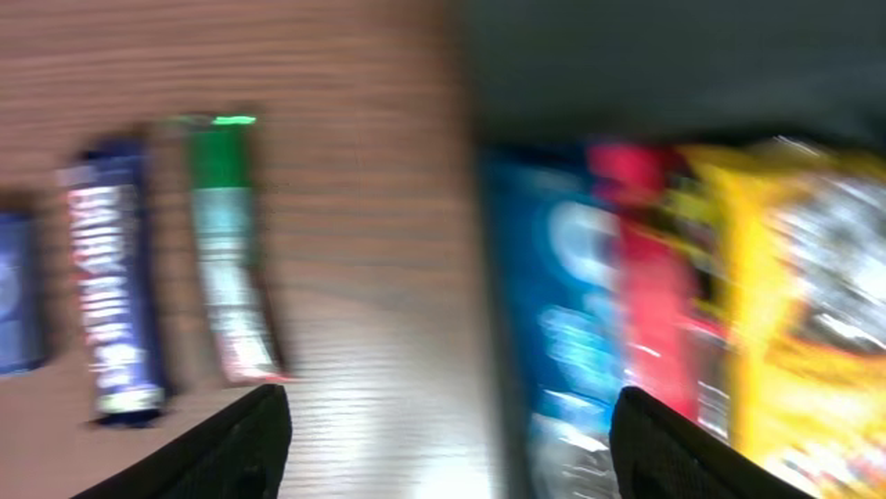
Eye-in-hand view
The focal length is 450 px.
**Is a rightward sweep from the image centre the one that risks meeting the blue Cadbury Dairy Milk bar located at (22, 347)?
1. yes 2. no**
2. no

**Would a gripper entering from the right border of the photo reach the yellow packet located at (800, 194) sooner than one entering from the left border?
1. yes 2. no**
1. yes

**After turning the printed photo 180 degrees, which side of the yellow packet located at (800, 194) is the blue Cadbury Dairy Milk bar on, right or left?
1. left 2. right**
2. right

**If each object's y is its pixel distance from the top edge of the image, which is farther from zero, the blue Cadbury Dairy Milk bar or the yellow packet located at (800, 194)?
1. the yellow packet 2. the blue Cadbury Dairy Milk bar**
2. the blue Cadbury Dairy Milk bar

